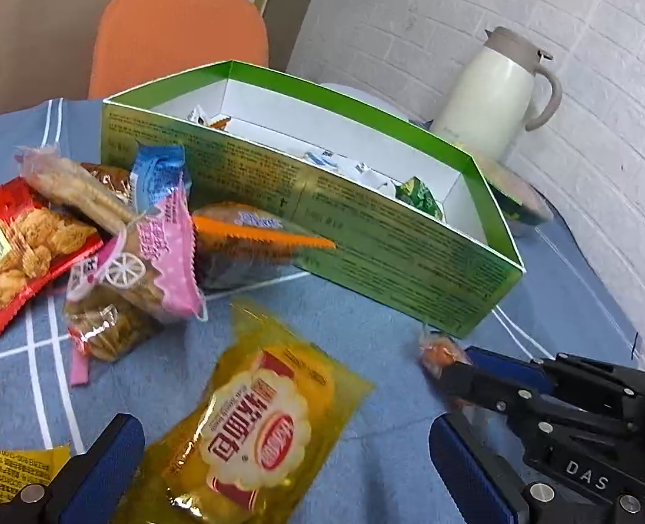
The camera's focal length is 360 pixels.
How far are the spot at pixel (x=434, y=187) and the spot at pixel (x=246, y=295) from each other? [millimeters] Answer: 274
Depth estimate for the spot at pixel (x=246, y=295), please. [millimeters] Answer: 200
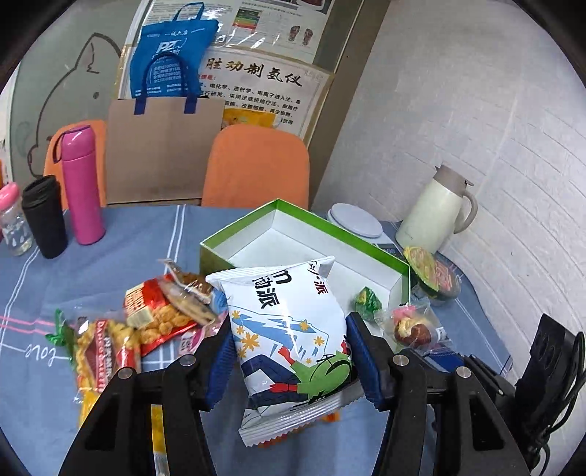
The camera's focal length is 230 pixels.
How far are the spot at pixel (x=271, y=325) and the spot at pixel (x=102, y=263) from each other? [millimeters] Answer: 334
Depth estimate for the spot at pixel (x=351, y=239), please. [millimeters] Answer: 400
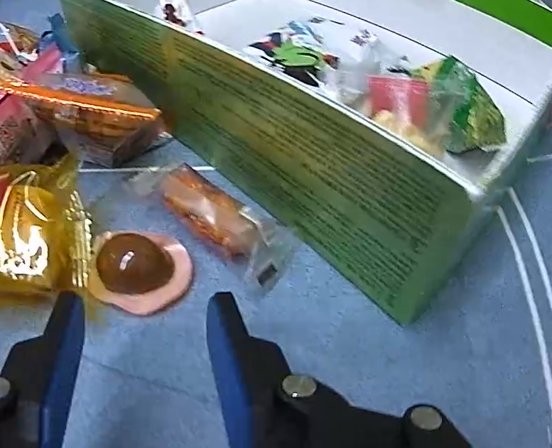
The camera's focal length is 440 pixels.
How far are the spot at pixel (x=285, y=1) and the spot at pixel (x=274, y=392) from each other? [millimeters] Answer: 353
Depth estimate for the spot at pixel (x=513, y=130), please. [millimeters] Answer: 241
